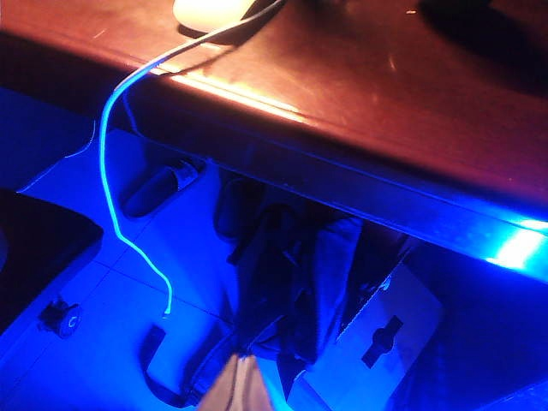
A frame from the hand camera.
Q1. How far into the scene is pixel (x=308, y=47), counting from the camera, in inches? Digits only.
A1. 11.8

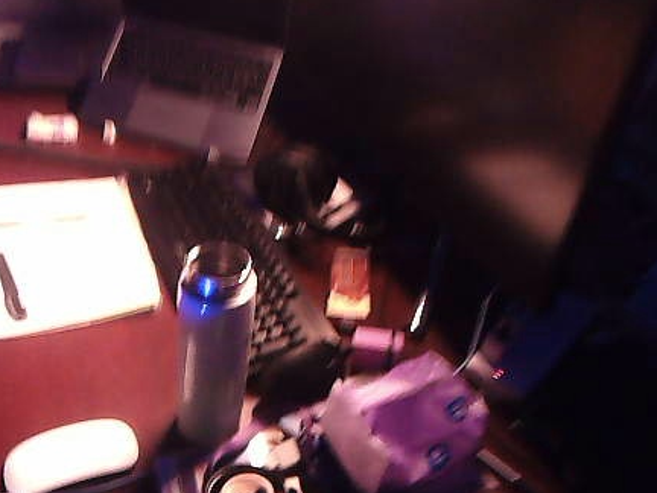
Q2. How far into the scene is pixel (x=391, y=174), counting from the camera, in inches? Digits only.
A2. 37.0

